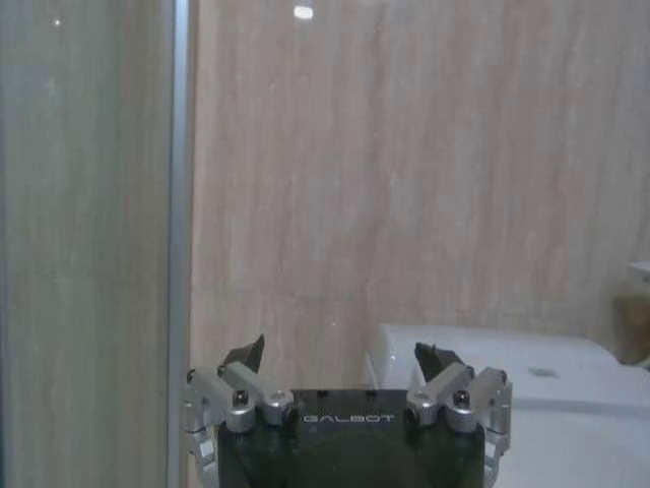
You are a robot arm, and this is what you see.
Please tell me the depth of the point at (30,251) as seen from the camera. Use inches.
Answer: Around 23.9in.
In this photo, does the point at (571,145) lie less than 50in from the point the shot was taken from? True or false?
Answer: True
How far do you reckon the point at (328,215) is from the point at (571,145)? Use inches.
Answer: It comes to 20.7in.
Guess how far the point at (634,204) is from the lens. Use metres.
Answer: 0.710m, roughly.
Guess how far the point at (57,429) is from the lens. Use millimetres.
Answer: Roughly 631mm.
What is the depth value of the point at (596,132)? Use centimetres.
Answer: It's roughly 69.0cm from the lens.
